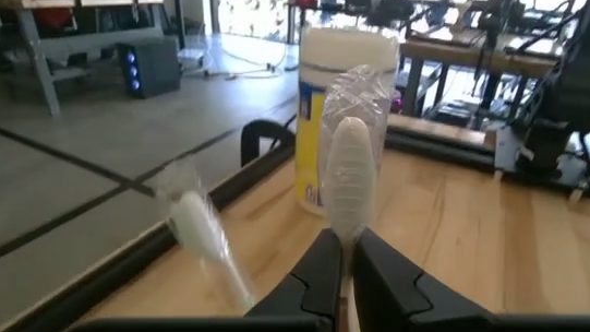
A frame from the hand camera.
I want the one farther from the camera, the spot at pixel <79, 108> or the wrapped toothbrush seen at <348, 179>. The spot at pixel <79, 108>
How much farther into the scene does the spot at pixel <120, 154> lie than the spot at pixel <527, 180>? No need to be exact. 2.08 m
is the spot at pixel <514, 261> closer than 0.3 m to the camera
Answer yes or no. No
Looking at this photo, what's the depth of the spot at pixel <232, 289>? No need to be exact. 0.32 m
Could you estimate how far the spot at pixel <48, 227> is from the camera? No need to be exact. 1.84 m
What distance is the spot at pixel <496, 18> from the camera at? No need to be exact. 1.56 m
